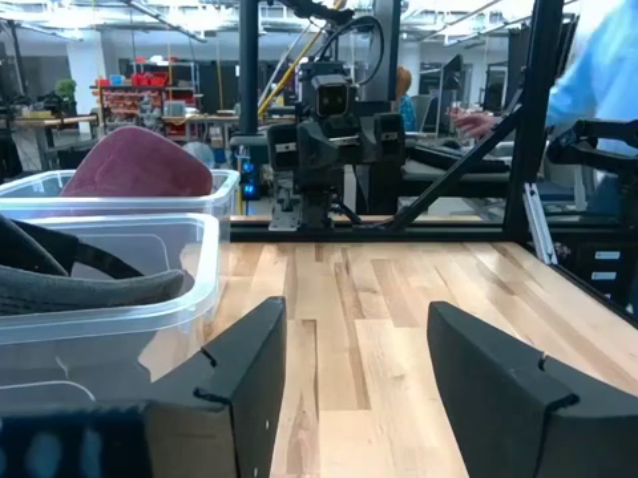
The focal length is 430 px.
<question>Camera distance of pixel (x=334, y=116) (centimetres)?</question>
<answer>59.5 cm</answer>
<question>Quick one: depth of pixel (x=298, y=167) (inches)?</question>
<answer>23.3 in</answer>
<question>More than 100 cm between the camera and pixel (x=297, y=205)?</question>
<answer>no</answer>
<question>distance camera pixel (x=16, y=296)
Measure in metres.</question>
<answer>0.197 m</answer>
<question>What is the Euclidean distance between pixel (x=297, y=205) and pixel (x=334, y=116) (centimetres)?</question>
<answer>22.9 cm</answer>
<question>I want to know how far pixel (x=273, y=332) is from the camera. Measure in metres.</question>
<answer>0.085 m</answer>
